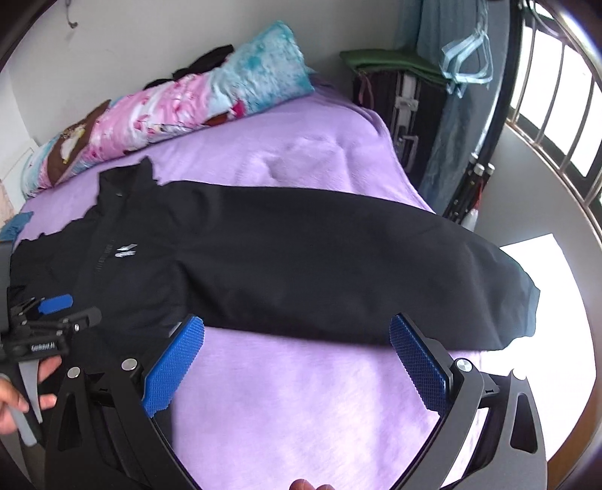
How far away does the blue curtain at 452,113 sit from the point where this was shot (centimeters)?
49.9 centimetres or so.
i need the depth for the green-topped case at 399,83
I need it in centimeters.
I'd estimate 48.8 centimetres.
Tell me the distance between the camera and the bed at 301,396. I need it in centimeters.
Around 20.3 centimetres.
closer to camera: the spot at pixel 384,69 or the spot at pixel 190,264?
The spot at pixel 190,264.
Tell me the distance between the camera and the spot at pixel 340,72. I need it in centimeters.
Somewhere near 81.6 centimetres.
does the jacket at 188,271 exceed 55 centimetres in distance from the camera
no
